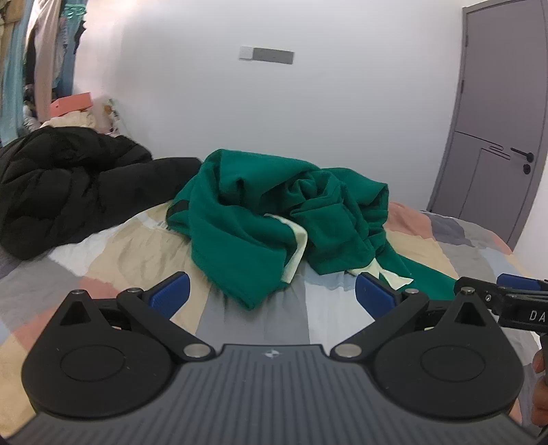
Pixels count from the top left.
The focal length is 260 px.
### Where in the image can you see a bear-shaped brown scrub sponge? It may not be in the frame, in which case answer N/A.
N/A

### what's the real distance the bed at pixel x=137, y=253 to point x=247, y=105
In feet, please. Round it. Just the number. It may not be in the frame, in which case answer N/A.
5

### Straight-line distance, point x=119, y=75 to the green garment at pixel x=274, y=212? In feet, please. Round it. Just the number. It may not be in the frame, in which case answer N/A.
6

